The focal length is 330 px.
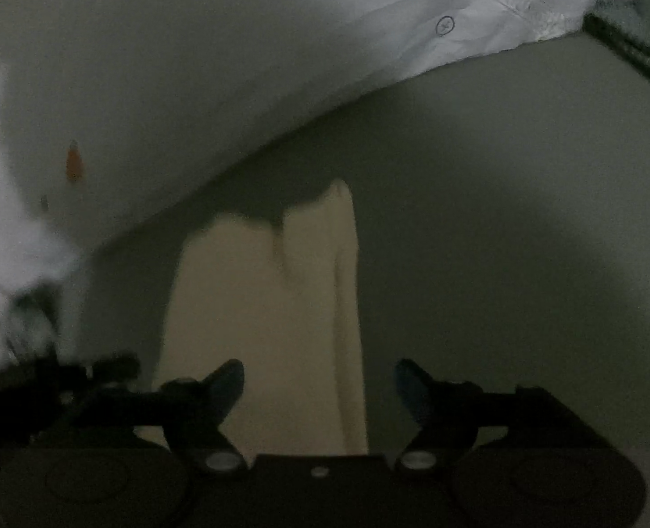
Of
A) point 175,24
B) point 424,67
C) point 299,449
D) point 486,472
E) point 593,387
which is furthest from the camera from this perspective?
point 424,67

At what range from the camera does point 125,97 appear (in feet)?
1.118

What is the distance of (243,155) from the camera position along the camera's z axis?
0.445 meters

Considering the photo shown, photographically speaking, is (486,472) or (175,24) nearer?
(486,472)

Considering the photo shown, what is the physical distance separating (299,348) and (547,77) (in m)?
0.388

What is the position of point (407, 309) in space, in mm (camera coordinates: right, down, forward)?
(58, 31, 226)

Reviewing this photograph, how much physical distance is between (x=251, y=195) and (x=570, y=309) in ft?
1.144

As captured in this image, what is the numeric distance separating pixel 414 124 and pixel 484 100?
8.4 cm

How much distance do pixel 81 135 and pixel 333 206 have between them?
409mm

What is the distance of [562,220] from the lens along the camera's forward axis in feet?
0.650

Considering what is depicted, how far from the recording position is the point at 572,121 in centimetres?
22.9

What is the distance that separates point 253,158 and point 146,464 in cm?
43.4

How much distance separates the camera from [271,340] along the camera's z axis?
0.260 meters

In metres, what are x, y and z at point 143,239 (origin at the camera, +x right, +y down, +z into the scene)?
(-0.300, -0.044, 0.491)

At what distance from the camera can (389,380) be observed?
7.99 inches

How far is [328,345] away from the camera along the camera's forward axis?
0.770 feet

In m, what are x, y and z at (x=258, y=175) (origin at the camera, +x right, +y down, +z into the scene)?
(-0.083, -0.112, 0.403)

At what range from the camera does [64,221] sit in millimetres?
511

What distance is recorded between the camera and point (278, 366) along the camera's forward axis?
0.244 meters

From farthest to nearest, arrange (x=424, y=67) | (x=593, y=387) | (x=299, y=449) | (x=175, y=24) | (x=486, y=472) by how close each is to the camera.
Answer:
(x=424, y=67) > (x=175, y=24) > (x=299, y=449) > (x=593, y=387) > (x=486, y=472)

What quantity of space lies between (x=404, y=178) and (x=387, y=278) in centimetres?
10.2

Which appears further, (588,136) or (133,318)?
(133,318)

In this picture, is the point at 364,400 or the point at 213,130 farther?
the point at 213,130
